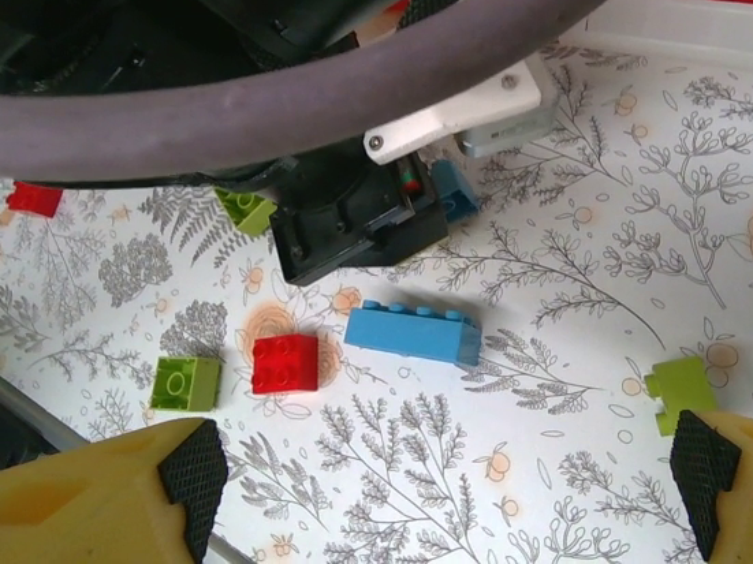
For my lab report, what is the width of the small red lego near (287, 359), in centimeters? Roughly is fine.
about 4 cm
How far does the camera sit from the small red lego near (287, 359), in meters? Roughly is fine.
about 0.30 m
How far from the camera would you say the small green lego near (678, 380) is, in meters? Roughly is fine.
about 0.22 m
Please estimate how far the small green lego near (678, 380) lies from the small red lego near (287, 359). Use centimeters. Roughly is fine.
about 20 cm
